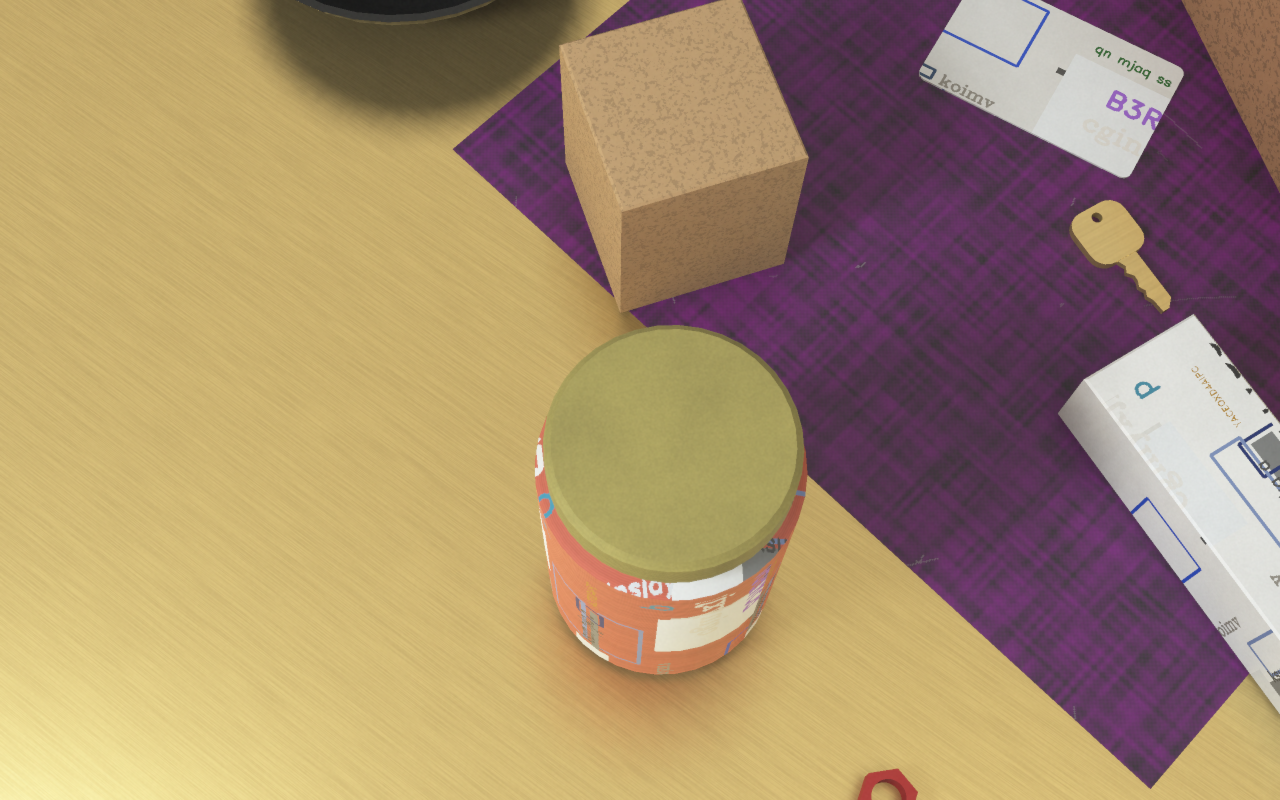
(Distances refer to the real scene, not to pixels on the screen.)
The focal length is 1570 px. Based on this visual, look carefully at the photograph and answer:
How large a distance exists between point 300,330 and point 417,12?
0.417ft

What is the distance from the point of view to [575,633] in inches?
19.75

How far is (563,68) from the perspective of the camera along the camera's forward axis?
506 mm

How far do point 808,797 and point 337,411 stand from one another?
0.662 ft

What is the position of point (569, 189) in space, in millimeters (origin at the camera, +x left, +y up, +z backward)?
(25, 76, -568)

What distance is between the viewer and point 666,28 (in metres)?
0.50

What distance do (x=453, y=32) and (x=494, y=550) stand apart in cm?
20.2

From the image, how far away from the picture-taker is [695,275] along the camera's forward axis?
54.1 cm

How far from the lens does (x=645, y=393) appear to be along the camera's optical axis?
0.41 meters

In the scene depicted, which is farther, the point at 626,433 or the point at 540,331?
the point at 540,331

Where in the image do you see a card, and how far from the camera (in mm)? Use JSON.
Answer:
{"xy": [1054, 78], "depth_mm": 586}

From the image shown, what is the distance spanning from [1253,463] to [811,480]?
14.0 cm

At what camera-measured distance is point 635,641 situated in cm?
45.9

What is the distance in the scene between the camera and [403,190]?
567 mm

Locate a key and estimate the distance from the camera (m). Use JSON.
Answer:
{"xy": [1117, 247], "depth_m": 0.559}

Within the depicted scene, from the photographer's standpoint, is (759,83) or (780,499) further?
(759,83)

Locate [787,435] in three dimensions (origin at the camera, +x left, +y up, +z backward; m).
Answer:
(-0.038, -0.009, -0.402)

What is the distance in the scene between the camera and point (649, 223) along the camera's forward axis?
19.39 inches

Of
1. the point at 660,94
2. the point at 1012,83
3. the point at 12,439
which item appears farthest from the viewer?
the point at 1012,83
